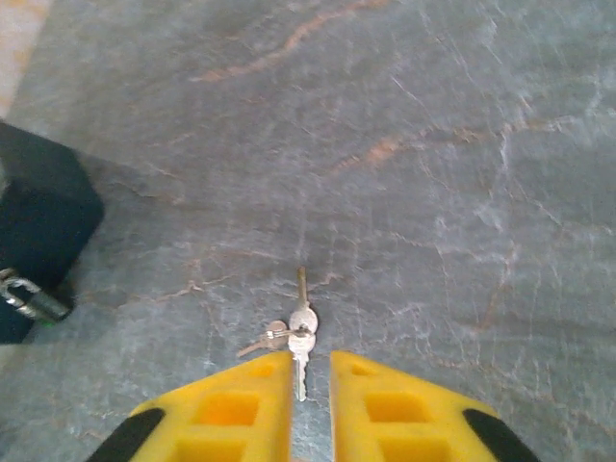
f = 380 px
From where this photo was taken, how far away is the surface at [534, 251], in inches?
6 inches
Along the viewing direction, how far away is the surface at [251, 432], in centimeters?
6 centimeters
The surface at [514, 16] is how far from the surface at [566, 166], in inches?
3 inches
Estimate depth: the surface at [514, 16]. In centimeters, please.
18 centimeters
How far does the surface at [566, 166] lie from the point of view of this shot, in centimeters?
16 centimeters
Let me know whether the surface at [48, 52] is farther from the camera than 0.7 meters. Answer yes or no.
no
